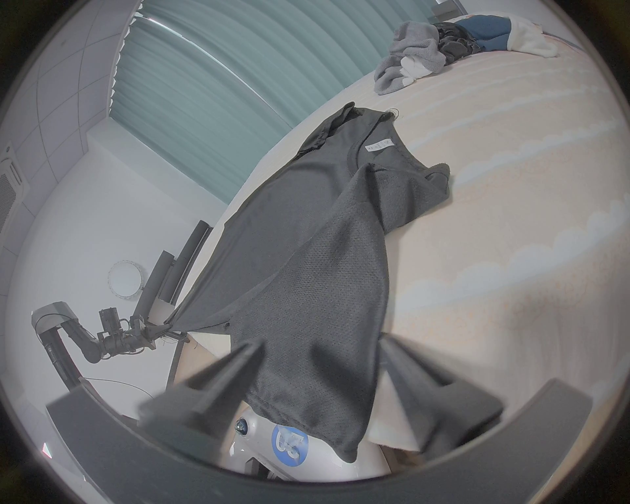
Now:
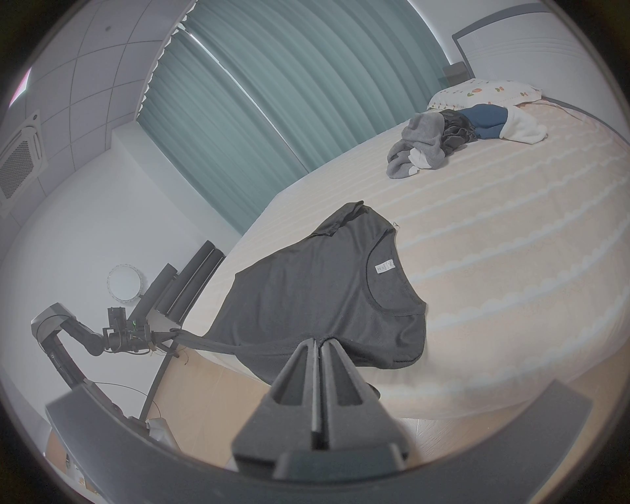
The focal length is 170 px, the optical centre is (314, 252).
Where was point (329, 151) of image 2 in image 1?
[313, 102]
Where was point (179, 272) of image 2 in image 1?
[176, 257]
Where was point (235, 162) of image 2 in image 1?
[215, 132]
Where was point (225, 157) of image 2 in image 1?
[204, 129]
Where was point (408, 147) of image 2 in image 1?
[397, 60]
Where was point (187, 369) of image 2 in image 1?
[197, 352]
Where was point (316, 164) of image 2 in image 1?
[299, 118]
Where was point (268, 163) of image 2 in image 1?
[249, 127]
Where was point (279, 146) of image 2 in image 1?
[258, 106]
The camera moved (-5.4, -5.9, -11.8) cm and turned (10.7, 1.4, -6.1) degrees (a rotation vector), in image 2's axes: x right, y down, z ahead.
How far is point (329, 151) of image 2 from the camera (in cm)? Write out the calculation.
Match in image 1: (313, 102)
Lens distortion: too large to triangulate
Estimated depth ≈ 152.7 cm
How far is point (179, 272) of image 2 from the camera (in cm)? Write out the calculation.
Match in image 1: (176, 257)
Lens distortion: too large to triangulate
Estimated depth ≈ 194.3 cm
